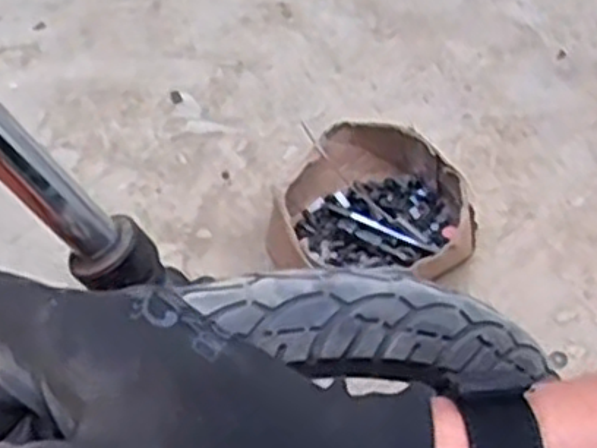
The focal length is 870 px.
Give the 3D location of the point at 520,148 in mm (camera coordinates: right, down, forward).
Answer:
(264, -90, 1010)

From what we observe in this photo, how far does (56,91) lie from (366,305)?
0.741 metres

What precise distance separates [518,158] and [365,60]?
23.9 centimetres

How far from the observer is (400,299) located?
18.18 inches

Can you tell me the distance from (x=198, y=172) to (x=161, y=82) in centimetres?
15.9

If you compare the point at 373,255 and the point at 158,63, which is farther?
the point at 158,63

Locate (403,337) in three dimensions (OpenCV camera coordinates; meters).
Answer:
(0.056, 0.059, 0.458)

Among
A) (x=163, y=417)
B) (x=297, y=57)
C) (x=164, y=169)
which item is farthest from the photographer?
(x=297, y=57)

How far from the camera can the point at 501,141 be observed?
102.1cm

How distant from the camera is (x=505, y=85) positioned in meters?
1.077

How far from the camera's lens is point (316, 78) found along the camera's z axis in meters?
1.087

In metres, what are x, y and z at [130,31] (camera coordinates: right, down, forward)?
(-0.217, -0.253, 1.152)

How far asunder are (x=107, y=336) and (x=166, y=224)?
732 millimetres

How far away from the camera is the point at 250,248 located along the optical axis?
94.2 centimetres

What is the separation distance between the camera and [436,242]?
2.991 ft

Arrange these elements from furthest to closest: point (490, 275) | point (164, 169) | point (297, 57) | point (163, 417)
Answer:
point (297, 57), point (164, 169), point (490, 275), point (163, 417)

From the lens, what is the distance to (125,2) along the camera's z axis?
3.895 ft

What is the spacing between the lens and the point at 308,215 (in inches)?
37.22

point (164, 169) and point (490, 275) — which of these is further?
point (164, 169)

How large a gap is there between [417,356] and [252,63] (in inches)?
27.89

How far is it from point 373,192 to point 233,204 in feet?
0.510

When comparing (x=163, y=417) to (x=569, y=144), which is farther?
(x=569, y=144)

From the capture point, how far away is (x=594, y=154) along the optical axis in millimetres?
1002
